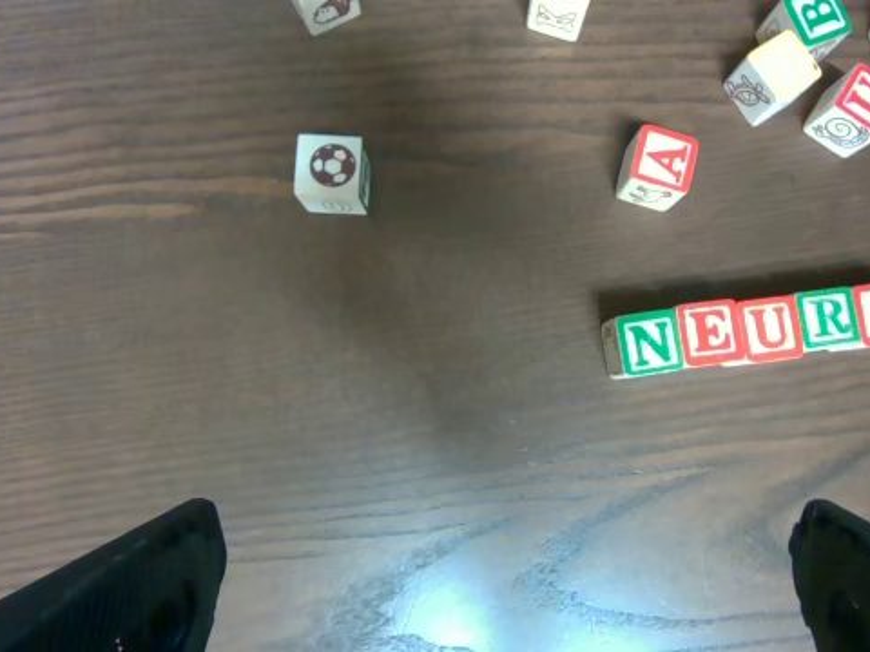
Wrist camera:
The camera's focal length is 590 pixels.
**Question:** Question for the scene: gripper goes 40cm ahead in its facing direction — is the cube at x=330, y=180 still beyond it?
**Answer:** No

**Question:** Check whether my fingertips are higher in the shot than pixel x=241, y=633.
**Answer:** Yes.

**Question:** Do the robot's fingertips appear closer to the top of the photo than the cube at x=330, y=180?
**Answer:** No.

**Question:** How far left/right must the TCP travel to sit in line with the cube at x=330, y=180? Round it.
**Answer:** 8cm left or so.

